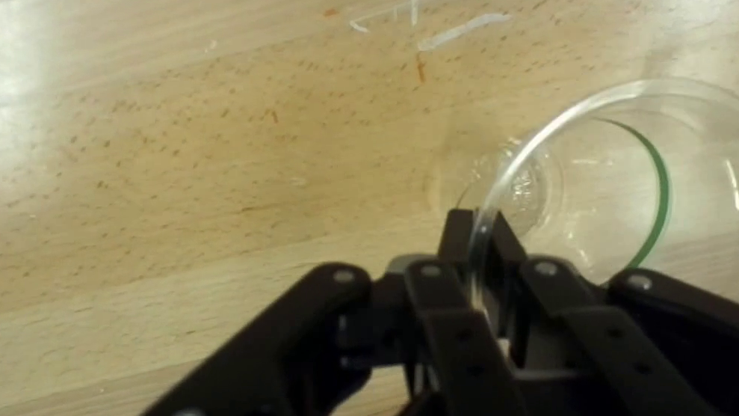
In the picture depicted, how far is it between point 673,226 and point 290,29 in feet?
0.678

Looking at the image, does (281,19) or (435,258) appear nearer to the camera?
(435,258)

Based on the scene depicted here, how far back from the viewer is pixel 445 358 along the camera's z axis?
0.292ft

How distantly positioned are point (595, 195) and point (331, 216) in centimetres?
12.9

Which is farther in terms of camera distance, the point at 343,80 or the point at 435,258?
the point at 343,80

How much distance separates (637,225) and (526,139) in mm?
71

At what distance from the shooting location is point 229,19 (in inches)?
10.25

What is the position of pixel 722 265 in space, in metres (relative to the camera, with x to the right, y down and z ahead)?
(0.173, 0.028, 0.263)

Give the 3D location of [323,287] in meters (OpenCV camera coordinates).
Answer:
(-0.010, 0.017, 0.116)

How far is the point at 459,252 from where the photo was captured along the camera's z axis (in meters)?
0.140

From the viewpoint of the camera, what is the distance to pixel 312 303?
0.363 ft

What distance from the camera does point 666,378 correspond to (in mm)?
82

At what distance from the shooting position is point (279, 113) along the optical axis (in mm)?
263

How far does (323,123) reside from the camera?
26.3 centimetres

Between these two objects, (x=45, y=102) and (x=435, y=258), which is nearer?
(x=435, y=258)

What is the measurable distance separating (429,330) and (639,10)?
226 mm

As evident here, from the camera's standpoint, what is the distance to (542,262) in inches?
5.14

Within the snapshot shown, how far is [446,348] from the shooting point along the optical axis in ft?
0.302

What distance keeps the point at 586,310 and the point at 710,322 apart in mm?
26

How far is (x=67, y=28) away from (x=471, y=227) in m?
0.218

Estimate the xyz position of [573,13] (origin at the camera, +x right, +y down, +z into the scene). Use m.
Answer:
(0.095, -0.091, 0.256)
